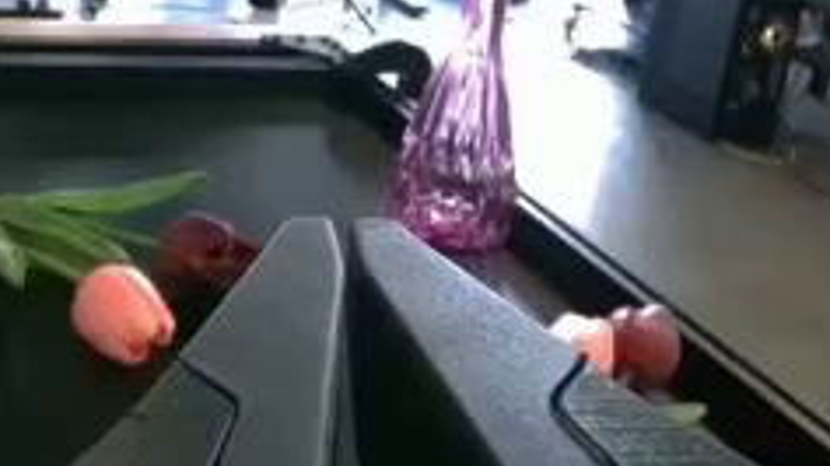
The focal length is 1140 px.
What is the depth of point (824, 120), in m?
3.518
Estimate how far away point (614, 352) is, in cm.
45.6
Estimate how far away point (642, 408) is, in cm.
6.9
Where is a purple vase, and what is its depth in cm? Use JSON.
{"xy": [453, 197], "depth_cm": 58.3}
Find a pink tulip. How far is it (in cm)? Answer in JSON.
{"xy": [117, 317], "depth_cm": 44.4}
